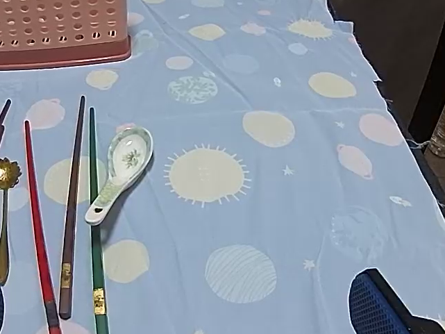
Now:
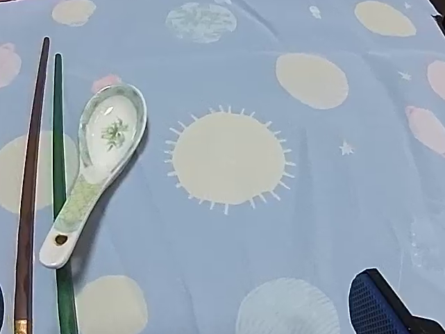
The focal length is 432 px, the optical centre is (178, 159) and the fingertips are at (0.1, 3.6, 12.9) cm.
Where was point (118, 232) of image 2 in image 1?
[132, 216]
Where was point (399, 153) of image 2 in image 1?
[329, 174]
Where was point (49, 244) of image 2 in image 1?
[90, 212]
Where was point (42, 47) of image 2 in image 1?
[80, 102]
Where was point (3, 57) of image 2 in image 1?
[51, 107]
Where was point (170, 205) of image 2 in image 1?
[166, 201]
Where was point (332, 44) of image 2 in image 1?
[287, 104]
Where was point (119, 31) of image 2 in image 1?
[134, 94]
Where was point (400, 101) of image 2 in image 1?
[333, 141]
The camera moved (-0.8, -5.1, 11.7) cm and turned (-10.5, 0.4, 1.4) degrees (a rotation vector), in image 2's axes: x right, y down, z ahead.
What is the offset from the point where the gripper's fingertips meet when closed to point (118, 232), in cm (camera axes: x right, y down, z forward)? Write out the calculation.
Match in image 1: (132, 216)
Lens distortion: small
With the camera's turn undone = (132, 216) rotated by (10.5, -0.4, -1.4) degrees = (130, 138)
Disparity in y = 138 − 232 = -94 px
Pixels from centre = 138 − 159 = -21 px
Depth = (focal length × move down − pixels from centre × move ahead) ÷ disparity = (432 × (-5.1) − (-21) × 11.7) ÷ (-94) = (-2203.2 − (-245.7)) ÷ (-94) = -1957.5 ÷ (-94) = 20.8 cm
Right of the camera = (x − centre x) × depth ÷ focal length = (118 − 178) × 20.8 ÷ 432 = -2.9 cm
Down from the camera = (y − centre y) × depth ÷ focal length = (232 − 159) × 20.8 ÷ 432 = 3.5 cm
From the fingertips = (right, down, depth) − fingertips = (-2.9, 3.5, 20.8) − (0.1, 3.6, 12.9) = (-3.0, -0.1, 7.9) cm
Between the fingers? no
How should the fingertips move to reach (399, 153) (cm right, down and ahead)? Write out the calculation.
Match in image 1: (329, 174)
Lens distortion: too large to triangulate
Estimated depth ≈ 23.6 cm
Right of the camera ≈ 13.3 cm
Down from the camera ≈ -0.4 cm
From the fingertips = (right, down, depth) − fingertips = (13.3, -0.4, 23.6) − (0.1, 3.6, 12.9) = (13.2, -4.0, 10.7) cm
Between the fingers? no
